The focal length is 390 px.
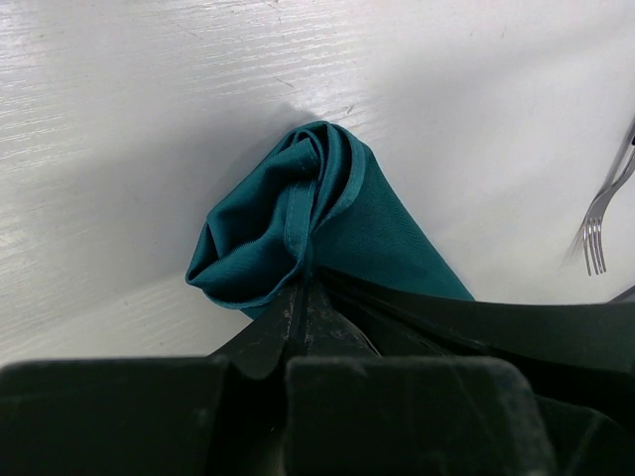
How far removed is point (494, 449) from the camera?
29 millimetres

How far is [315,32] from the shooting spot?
139mm

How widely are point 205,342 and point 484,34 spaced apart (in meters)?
0.191

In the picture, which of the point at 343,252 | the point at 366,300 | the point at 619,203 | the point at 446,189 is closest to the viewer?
the point at 366,300

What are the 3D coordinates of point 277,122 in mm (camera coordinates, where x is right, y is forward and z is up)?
(-16, 148, 46)

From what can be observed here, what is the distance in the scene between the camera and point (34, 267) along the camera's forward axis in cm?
13.1

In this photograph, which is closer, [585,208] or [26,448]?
[26,448]

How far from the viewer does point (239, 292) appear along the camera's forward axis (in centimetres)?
14.3

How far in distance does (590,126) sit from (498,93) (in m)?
0.097

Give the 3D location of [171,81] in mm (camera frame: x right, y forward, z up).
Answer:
(-48, 125, 52)

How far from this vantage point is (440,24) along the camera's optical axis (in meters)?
0.162

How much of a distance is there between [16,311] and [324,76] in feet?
0.460

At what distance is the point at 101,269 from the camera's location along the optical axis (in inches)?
5.59

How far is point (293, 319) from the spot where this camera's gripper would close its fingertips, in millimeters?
50

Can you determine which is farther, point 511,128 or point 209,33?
point 511,128

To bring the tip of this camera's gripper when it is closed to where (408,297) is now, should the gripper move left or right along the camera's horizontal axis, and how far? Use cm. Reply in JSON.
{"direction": "right", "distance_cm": 3.0}

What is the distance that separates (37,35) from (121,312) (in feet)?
0.320

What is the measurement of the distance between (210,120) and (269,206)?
37mm

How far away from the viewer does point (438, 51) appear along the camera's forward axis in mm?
167

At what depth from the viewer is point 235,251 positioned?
0.142m

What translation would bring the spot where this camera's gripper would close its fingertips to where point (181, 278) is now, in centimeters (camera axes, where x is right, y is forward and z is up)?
(-5.1, 1.0, 0.2)

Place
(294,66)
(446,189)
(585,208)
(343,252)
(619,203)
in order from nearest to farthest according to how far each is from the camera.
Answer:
(294,66), (343,252), (446,189), (585,208), (619,203)

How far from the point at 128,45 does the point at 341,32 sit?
0.074 meters

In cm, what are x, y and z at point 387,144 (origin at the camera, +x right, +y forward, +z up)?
(3.1, 17.7, 4.5)

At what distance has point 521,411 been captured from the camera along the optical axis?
0.031 meters

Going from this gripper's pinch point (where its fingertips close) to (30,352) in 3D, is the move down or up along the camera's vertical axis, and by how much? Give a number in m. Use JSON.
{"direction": "down", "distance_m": 0.025}
